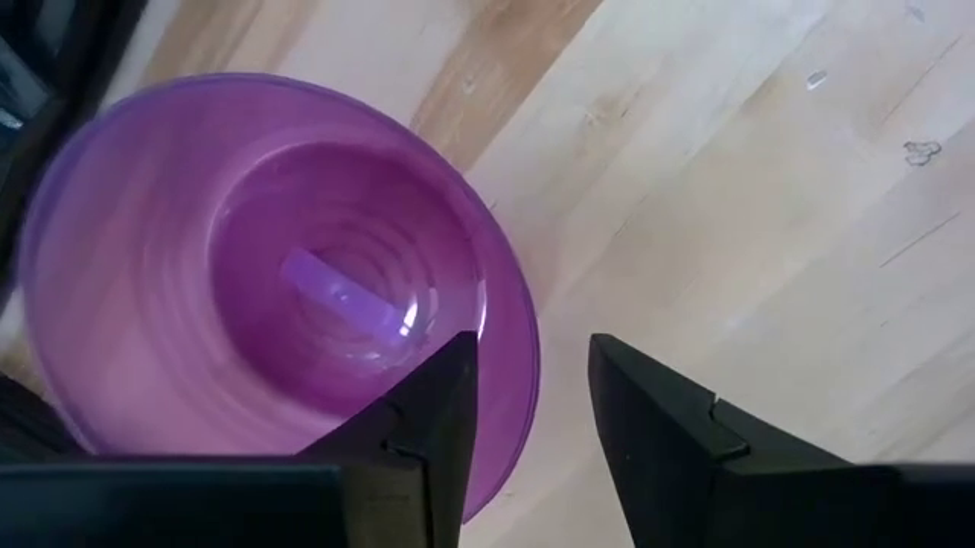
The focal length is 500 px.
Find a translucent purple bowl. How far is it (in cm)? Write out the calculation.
Location: (265, 251)
Opposite edges: (24, 235), (536, 327)
Span in the image = sqrt((536 - 24)**2 + (327 - 235)**2) = 520 px
Actual span ~ 15.1 cm
Depth = focal length * actual span / span in the image = 500 * 15.1 / 520 = 14.5 cm
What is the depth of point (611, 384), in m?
0.089
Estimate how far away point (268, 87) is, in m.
0.139
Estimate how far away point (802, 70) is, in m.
0.127
